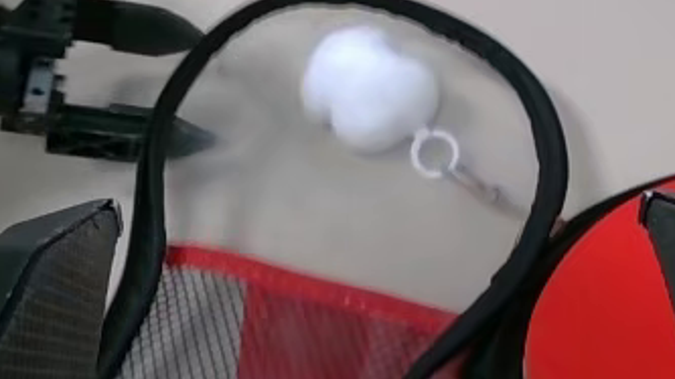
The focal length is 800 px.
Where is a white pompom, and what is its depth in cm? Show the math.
Position in the image: (369, 90)
Edges: (317, 46), (416, 130)
Apparent size = √((416 - 317)² + (130 - 46)²) = 130 px
Actual size ≈ 6.1 cm
Depth = focal length · actual size / apparent size = 800 · 6.1 / 130 = 37.5 cm
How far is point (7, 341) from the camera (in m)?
0.069
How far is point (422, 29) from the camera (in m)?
0.428
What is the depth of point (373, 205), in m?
0.349
